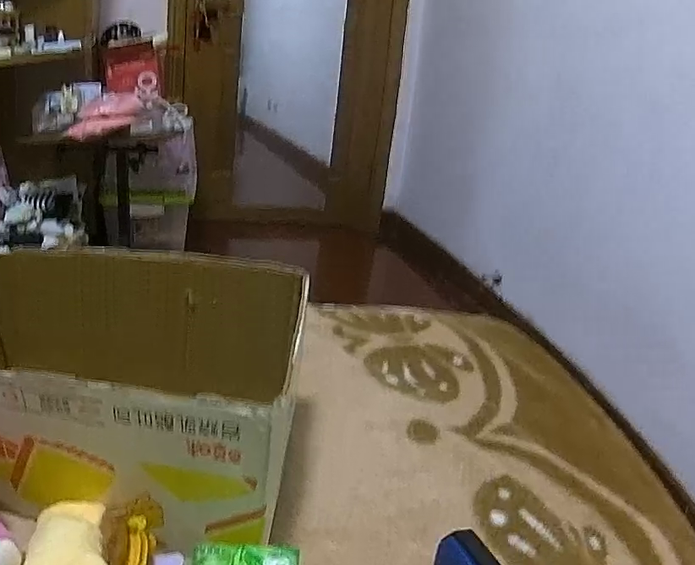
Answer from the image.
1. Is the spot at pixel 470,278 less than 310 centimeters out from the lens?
yes
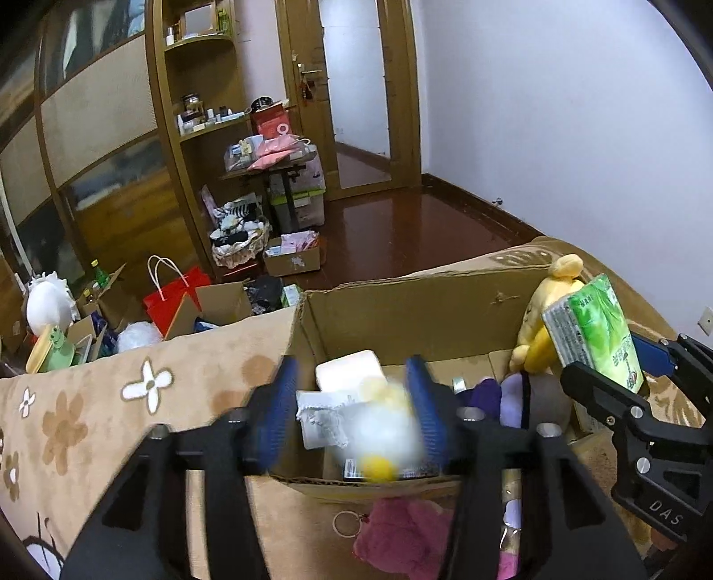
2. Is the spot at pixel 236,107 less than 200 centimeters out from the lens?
yes
